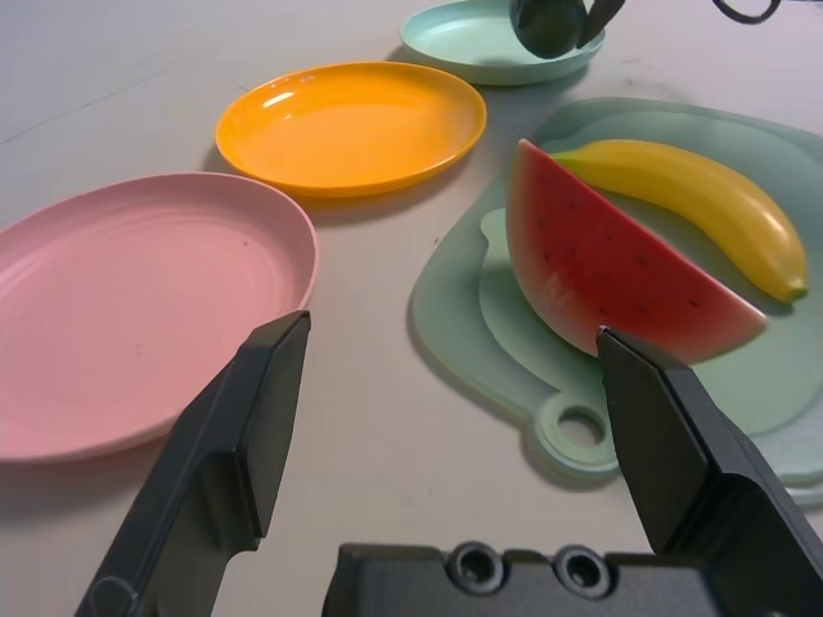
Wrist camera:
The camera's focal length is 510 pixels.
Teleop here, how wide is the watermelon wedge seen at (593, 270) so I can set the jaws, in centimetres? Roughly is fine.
Around 6 centimetres across.

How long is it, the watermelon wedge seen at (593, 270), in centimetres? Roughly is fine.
Roughly 11 centimetres.

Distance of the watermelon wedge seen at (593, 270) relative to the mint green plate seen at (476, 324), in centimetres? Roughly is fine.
roughly 6 centimetres

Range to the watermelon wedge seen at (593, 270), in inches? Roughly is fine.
Maybe 9 inches.

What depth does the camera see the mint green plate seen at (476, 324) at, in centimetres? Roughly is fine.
Depth: 26 centimetres.

